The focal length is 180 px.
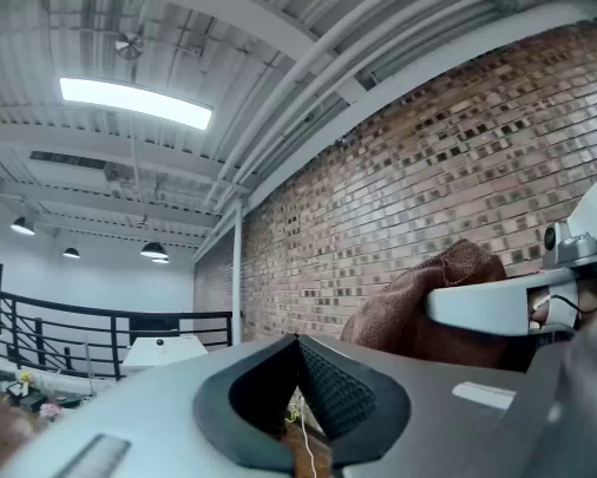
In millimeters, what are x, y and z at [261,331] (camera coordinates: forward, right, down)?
(1812, -412, 1021)

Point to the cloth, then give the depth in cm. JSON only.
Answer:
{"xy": [418, 305], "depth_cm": 11.8}

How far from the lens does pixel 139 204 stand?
291.9 centimetres

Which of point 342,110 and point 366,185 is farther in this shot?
point 342,110

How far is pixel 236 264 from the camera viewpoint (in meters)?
2.205

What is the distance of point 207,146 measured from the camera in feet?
6.577

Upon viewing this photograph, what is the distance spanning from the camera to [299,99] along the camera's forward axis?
1152mm

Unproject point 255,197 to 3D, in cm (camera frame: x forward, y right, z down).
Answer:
(240.2, -59.2, -57.4)

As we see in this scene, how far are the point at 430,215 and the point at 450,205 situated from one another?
0.345 ft

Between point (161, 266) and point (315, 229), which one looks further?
point (161, 266)

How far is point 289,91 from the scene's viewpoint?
55.98 inches

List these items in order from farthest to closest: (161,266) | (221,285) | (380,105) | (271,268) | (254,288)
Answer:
(161,266) → (221,285) → (254,288) → (271,268) → (380,105)

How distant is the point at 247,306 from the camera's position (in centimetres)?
215.7

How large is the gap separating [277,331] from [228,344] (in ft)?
3.251

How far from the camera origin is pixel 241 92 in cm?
139.2

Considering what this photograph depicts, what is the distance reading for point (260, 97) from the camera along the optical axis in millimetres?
1465

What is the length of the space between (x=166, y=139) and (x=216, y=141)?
637 mm

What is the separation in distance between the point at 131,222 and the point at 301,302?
17.151 ft
